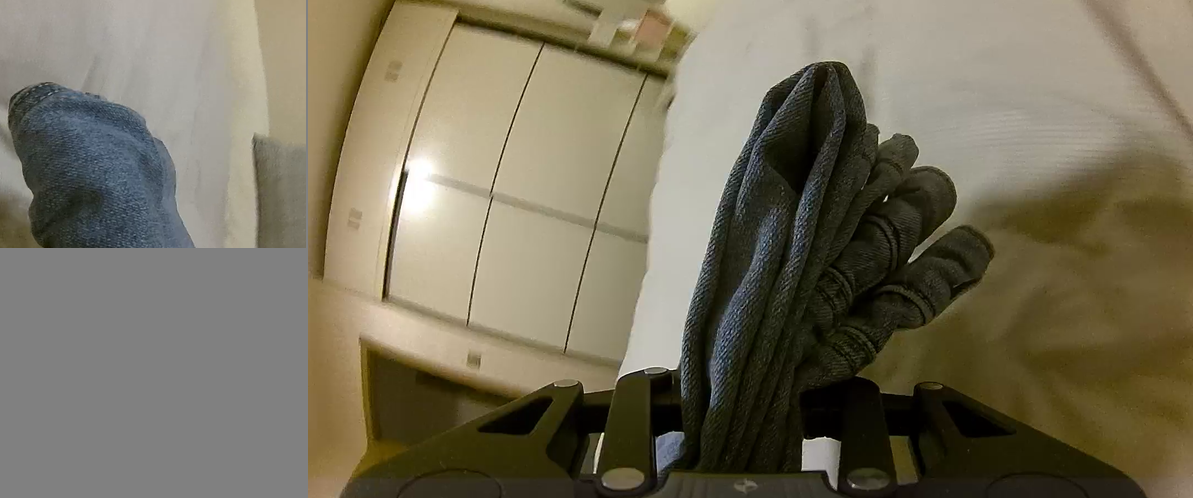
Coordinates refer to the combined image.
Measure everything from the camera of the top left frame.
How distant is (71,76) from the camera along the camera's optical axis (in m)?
0.36

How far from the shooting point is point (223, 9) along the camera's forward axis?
1171 millimetres

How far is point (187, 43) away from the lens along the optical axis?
0.70 metres

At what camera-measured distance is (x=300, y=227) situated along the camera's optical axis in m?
0.86

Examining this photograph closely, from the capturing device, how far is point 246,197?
0.92 m

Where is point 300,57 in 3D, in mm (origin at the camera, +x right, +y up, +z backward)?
(562, 266, -1228)

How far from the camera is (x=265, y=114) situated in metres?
1.06

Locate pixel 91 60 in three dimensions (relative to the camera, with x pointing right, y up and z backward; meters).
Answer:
(-0.068, 0.072, -0.381)

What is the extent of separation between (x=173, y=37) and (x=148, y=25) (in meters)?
0.11

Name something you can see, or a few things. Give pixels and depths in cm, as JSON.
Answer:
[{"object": "folded jeans", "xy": [98, 202], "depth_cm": 11.4}]

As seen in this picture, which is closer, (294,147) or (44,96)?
(44,96)

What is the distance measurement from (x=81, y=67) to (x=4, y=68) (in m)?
0.09

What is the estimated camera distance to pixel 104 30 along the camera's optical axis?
399 millimetres

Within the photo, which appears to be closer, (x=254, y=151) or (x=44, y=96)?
(x=44, y=96)

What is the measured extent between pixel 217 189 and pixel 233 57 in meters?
0.48

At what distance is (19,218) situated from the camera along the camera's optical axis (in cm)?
29.0

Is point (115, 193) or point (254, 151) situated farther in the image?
point (254, 151)

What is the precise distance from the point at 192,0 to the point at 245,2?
58.5cm
